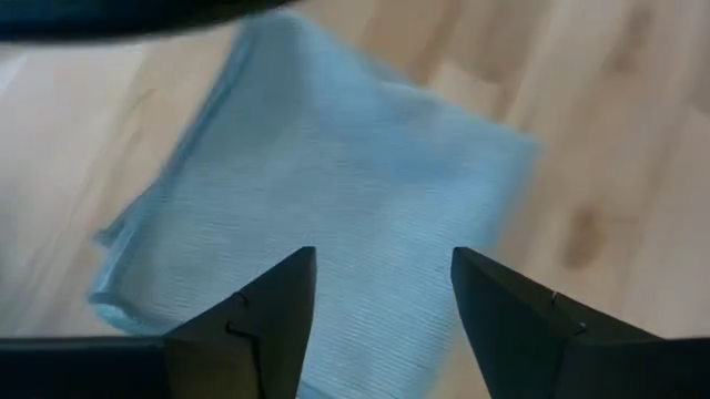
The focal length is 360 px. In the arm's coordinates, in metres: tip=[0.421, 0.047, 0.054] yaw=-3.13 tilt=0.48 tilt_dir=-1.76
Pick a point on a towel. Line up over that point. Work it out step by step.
Towel: pixel (332, 190)
Spot straight below the gripper: (365, 258)
Offset right in the image ≈ -0.017 m
Offset up in the image ≈ 0.033 m
Image right, in the arm's axes = (cos(yaw), sin(yaw)) = (cos(-3.13), sin(-3.13)) = (-1.000, -0.012)
Image up, in the arm's axes = (-sin(yaw), cos(yaw)) = (0.012, -1.000)
Move = offset right × image right + offset up × image up = -0.017 × (-1.000, -0.012) + 0.033 × (0.012, -1.000) = (0.017, -0.033) m
New position = tip + move = (0.421, 0.047) + (0.017, -0.033) = (0.438, 0.014) m
Distance to move = √(0.017² + (-0.033)²) = 0.037 m
Already lined up (within 0.02 m)? 0.037 ≥ 0.02, so no
